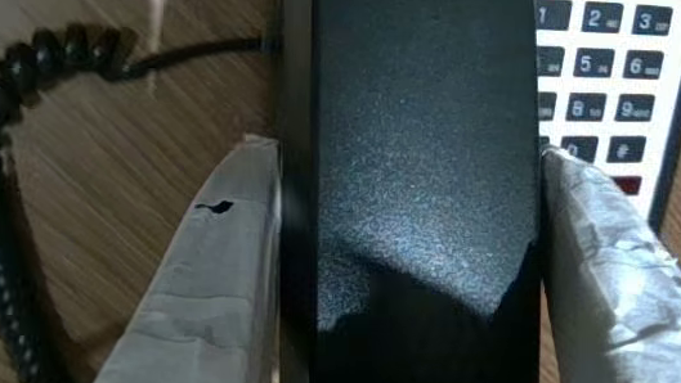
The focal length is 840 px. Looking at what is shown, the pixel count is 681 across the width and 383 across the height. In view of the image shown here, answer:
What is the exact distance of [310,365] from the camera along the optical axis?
0.306 feet

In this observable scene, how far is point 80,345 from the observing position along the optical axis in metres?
0.299

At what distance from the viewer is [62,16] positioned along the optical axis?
0.271m

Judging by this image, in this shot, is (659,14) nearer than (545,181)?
No

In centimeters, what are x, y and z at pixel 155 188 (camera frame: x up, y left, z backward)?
(0.1, 6.3, -29.1)

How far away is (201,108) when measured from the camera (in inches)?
11.31

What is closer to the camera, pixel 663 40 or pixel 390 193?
pixel 390 193

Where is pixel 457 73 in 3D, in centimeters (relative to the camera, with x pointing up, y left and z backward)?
(1.4, -1.4, -10.2)

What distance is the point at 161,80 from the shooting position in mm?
282

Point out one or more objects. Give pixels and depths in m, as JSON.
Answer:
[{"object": "black phone handset", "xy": [412, 59], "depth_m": 0.101}]

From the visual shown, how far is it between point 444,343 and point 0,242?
20.3 cm

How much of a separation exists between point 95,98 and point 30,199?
4.0 cm

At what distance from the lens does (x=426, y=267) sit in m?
0.096

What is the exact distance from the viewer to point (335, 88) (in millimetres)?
99

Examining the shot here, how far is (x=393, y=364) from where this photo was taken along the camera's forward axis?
0.308 ft
